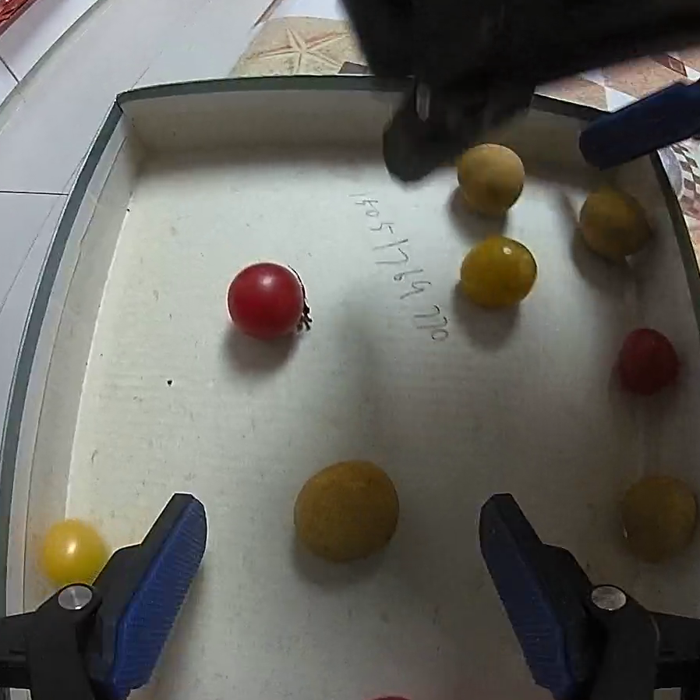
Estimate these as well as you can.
The side of the image the yellow cherry tomato at column 500, row 270 must move toward to reach the tan round fruit at column 348, row 505 is the left.
the on-screen vertical direction for getting the yellow cherry tomato at column 500, row 270 to the tan round fruit at column 348, row 505 is down
